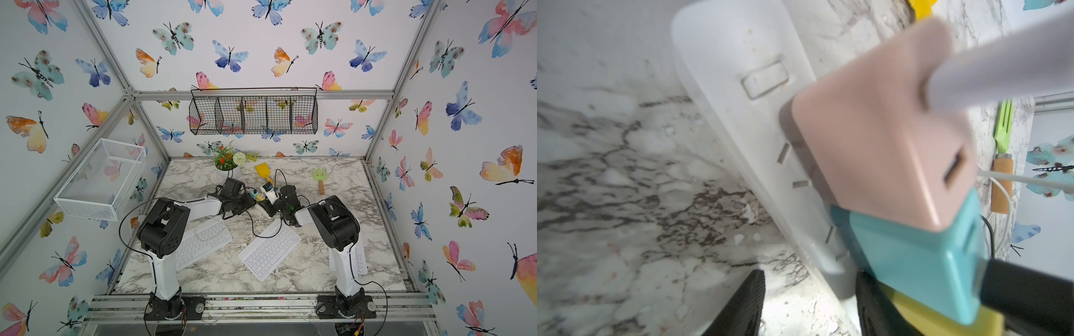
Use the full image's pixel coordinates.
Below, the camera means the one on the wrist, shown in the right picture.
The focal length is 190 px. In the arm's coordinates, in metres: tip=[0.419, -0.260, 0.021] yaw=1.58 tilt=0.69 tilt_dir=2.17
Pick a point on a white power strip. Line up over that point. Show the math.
White power strip: at (740, 73)
Where the gripper would land: (797, 267)
Gap right in the image ≈ -0.028 m
Gap up in the image ≈ 0.089 m
Image right, in the arm's axes = (cos(yaw), sin(yaw)) = (cos(1.58), sin(1.58)) = (-0.009, 1.000)
Image up, in the arm's axes = (-sin(yaw), cos(yaw)) = (-1.000, -0.009)
Move = gap right · image right + gap up · image up = -0.028 · (-0.009, 1.000) + 0.089 · (-1.000, -0.009) = (-0.089, -0.029) m
New position = tip + move = (0.419, -0.260) + (-0.089, -0.029) = (0.330, -0.289) m
Distance to move = √((-0.089)² + (-0.029)²) = 0.094 m
Lined up already (within 0.02 m)? 0.094 ≥ 0.02, so no
